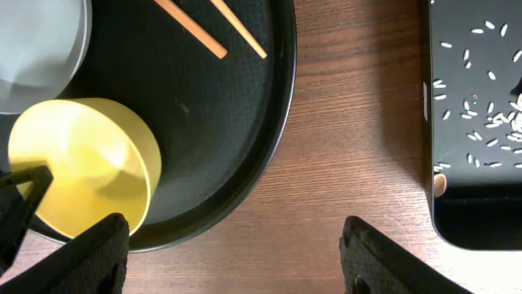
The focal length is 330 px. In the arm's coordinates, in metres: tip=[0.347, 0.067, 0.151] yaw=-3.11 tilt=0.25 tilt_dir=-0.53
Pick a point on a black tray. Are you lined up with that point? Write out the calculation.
Black tray: at (209, 101)
Spot straight below the gripper: (276, 103)
Error right in the picture: about -0.052 m
Error up in the picture: about -0.004 m
Picture right, in the arm's axes = (cos(yaw), sin(yaw)) = (cos(-3.11), sin(-3.11)) = (-1.000, -0.032)
Picture up, in the arm's axes = (-sin(yaw), cos(yaw)) = (0.032, -1.000)
Move = error right * picture right + error up * picture up = -0.052 * (-1.000, -0.032) + (-0.004) * (0.032, -1.000) = (0.052, 0.006) m
Target = tip + move = (0.347, 0.067) + (0.052, 0.006) = (0.399, 0.073) m
Length of the move = sqrt(0.052^2 + 0.006^2) = 0.052 m
Lined up (within 0.02 m)? 0.052 >= 0.02, so no
